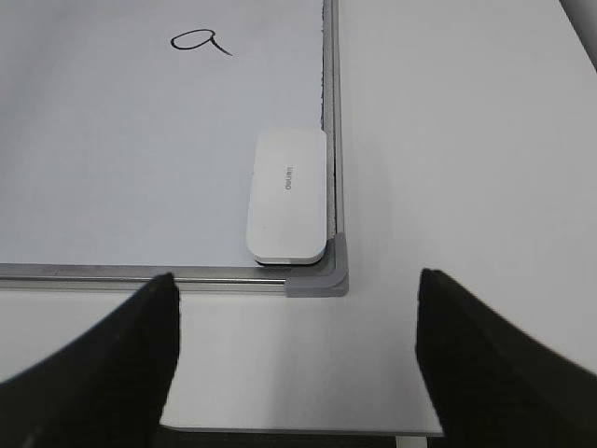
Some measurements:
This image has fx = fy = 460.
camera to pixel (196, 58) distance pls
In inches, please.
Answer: I'd estimate 19.8in.
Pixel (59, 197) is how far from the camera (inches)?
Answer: Roughly 15.7in.
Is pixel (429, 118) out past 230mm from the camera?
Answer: yes
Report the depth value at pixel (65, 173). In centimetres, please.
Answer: 41.5cm.
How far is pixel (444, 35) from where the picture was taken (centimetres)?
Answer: Depth: 51.6cm.
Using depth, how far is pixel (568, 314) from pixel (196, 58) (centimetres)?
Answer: Straight line: 42.5cm.
